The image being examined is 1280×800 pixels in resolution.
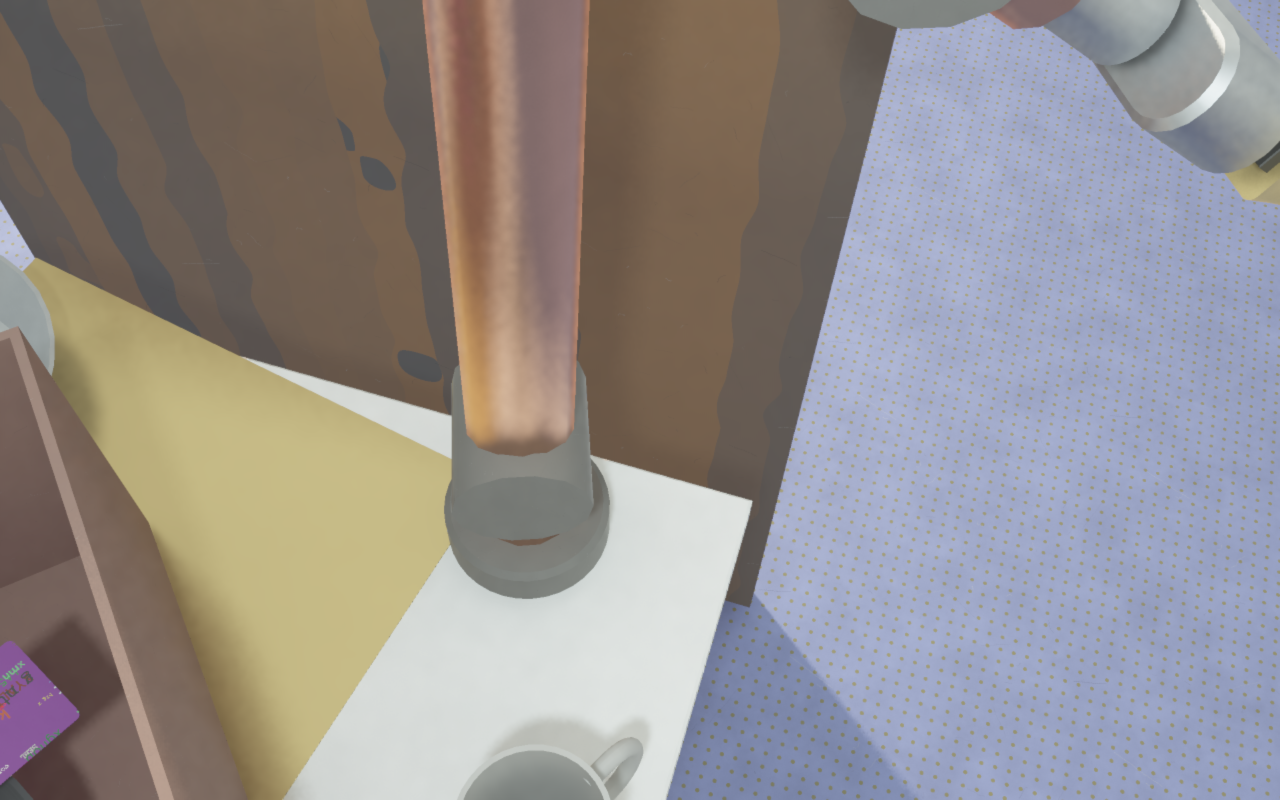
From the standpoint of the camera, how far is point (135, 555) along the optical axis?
71.3cm

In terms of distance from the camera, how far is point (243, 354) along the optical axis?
1.413 m

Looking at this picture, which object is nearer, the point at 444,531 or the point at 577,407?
the point at 577,407

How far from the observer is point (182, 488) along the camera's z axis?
848 mm

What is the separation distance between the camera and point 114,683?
0.776 m

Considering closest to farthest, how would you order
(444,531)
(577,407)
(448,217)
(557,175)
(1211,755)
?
(557,175) → (448,217) → (577,407) → (444,531) → (1211,755)

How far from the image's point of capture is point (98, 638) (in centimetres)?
79.0

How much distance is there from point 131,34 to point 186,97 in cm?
6.6

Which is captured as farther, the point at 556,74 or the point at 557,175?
the point at 557,175

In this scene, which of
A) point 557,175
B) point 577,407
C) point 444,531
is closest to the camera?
point 557,175

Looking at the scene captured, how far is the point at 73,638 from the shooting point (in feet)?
2.591

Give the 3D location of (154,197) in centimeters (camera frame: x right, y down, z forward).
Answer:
(-44.6, -18.6, 120.3)

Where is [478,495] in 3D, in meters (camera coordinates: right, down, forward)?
(-0.087, 0.052, 0.707)

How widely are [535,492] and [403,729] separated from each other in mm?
177

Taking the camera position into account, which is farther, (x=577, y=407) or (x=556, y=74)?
(x=577, y=407)

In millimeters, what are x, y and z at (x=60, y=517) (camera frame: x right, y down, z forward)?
(-344, 70, 777)

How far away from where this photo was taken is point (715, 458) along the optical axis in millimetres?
1293

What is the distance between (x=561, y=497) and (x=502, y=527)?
48mm

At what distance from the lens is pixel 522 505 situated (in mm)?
721

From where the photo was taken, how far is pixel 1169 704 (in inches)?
59.77

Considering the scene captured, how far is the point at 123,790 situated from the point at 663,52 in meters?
0.560

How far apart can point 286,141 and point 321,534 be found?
0.390 meters

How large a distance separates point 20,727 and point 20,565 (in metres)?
0.182
